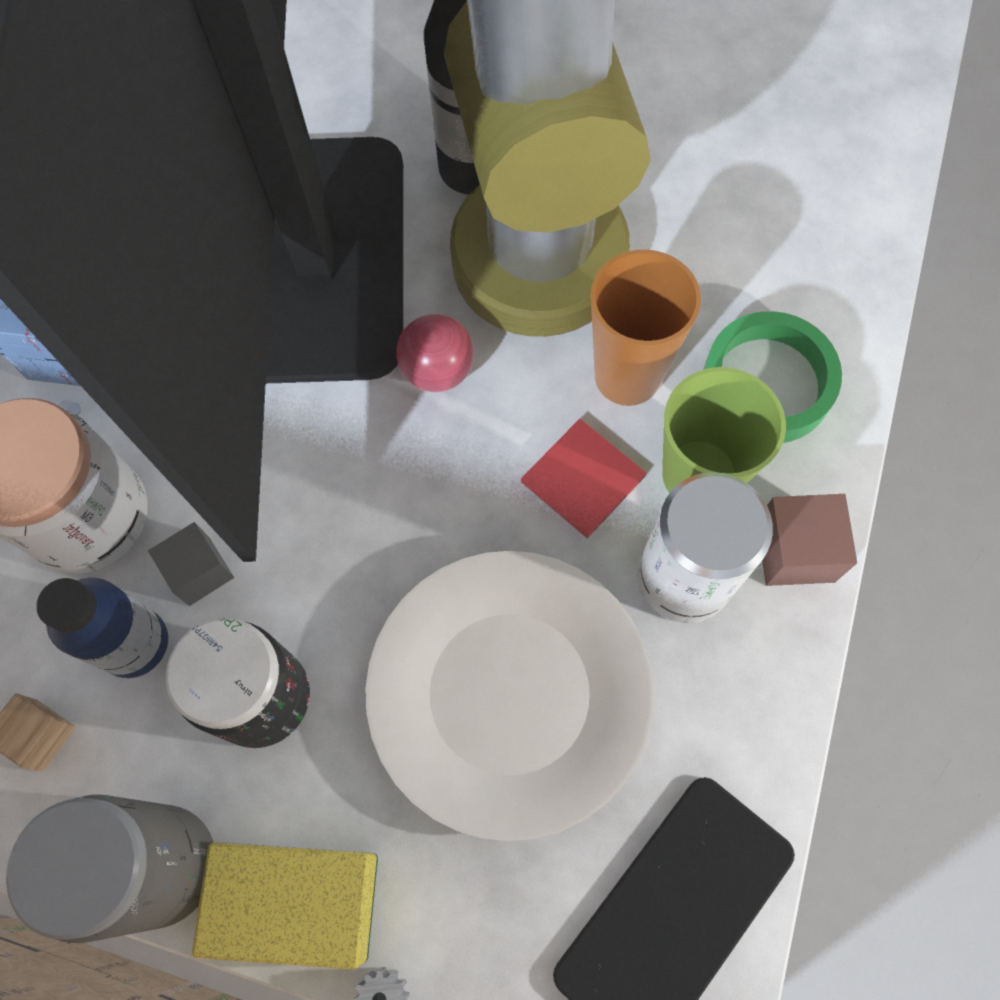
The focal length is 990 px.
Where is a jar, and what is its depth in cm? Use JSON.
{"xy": [65, 489], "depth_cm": 60.6}
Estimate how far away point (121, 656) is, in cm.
62.8
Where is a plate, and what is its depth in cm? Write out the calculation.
Location: (509, 695)
Endpoints: (407, 594), (611, 797)
Size in the image = sqrt((611 - 407)^2 + (797 - 594)^2) = 288 px
True size ≈ 18.7 cm
Depth = focal length * true size / size in the image = 990 * 18.7 / 288 = 64.3 cm
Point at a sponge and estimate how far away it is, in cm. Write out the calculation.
Location: (286, 906)
Endpoints: (200, 899), (372, 911)
Size in the image = sqrt((372 - 200)^2 + (911 - 899)^2) = 172 px
True size ≈ 10.2 cm
Depth = focal length * true size / size in the image = 990 * 10.2 / 172 = 58.7 cm
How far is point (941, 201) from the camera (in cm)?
186.3
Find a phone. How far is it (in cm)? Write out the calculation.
Location: (678, 903)
Endpoints: (622, 875), (728, 955)
Size in the image = sqrt((728 - 622)^2 + (955 - 875)^2) = 133 px
True size ≈ 7.8 cm
Depth = focal length * true size / size in the image = 990 * 7.8 / 133 = 58.1 cm
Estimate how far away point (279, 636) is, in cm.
68.4
